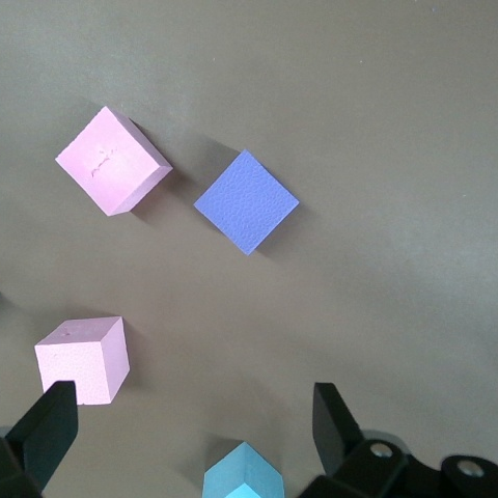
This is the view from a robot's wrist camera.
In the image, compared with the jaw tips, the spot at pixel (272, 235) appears higher.
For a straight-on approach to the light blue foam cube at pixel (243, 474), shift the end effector 0.032 meters right and 0.169 meters down.
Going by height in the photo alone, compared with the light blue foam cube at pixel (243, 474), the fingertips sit higher.
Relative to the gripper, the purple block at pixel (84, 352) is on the left.
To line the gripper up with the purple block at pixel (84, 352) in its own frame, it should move 0.109 meters left and 0.041 meters down.
